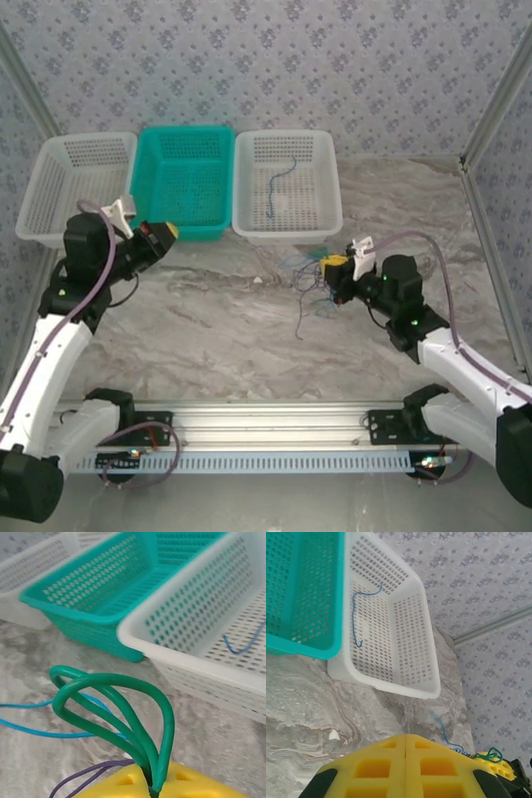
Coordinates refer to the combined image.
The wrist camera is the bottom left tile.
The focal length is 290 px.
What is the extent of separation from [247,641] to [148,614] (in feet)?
0.499

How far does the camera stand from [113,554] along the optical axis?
60.4 centimetres

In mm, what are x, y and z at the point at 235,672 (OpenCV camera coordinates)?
(80, 6, 219)

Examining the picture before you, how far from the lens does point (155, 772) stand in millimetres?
81

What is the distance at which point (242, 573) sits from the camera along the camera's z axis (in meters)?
0.456

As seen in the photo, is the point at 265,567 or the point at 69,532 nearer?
the point at 265,567

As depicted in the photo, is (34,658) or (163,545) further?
(163,545)

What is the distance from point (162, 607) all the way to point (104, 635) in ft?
0.311

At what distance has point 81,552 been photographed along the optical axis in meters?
0.570

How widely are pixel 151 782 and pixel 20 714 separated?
388mm

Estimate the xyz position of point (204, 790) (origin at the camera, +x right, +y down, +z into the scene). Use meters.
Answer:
(0.018, 0.032, 0.071)

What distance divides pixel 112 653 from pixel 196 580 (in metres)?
0.165

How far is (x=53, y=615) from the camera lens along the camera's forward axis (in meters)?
0.462

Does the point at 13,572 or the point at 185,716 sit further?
the point at 13,572

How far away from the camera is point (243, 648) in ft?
1.250

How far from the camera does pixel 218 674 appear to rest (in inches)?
8.82

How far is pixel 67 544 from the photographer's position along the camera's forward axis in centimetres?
80.6

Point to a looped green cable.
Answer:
[118, 703]
